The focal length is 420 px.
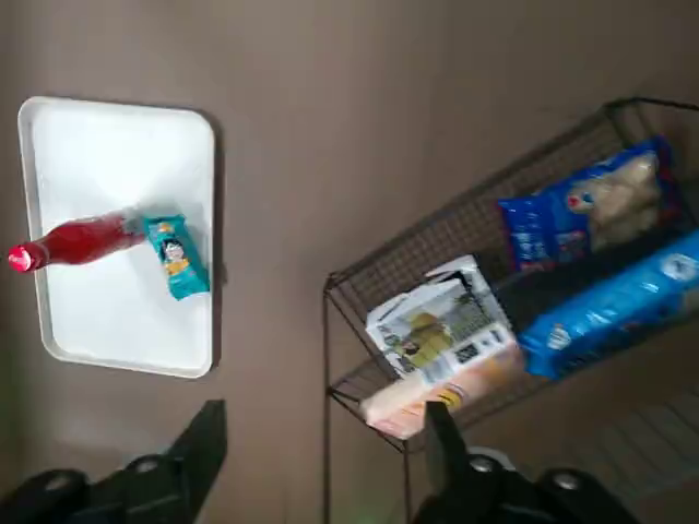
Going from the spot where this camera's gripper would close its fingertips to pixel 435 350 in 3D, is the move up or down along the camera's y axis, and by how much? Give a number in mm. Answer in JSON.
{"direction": "down", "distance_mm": 55}

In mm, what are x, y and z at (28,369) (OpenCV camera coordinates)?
(-509, 167, 663)

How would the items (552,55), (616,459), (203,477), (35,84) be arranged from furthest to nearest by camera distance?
1. (616,459)
2. (35,84)
3. (552,55)
4. (203,477)

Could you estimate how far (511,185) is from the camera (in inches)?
20.62

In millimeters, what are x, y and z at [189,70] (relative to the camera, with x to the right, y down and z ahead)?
(-202, -242, 525)

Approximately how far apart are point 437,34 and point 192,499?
520 mm

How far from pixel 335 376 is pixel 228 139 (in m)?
0.358

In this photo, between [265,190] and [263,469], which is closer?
[265,190]

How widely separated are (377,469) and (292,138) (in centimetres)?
50.4

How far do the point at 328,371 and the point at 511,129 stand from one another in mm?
406

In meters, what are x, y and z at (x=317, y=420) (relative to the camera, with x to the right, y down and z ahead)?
(-0.051, 0.237, 0.636)

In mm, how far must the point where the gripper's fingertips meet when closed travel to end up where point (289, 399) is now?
505

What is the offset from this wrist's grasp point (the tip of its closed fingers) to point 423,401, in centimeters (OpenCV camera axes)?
(7.5, 7.2, 23.2)

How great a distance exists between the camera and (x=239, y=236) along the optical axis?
1.891 ft

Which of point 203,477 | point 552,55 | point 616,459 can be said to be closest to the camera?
point 203,477

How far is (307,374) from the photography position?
2.030 feet

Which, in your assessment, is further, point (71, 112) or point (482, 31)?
point (71, 112)

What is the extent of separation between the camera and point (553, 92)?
1.616ft

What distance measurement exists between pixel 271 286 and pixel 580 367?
0.386 meters

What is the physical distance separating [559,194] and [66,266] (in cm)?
66.9

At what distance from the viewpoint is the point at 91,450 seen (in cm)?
69.1

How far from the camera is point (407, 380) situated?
38.4cm

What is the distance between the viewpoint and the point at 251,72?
0.519m

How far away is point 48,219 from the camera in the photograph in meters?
0.596

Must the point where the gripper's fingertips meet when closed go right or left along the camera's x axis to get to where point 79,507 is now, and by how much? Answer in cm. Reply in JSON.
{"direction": "left", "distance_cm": 5.3}

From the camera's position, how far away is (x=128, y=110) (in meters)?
0.545
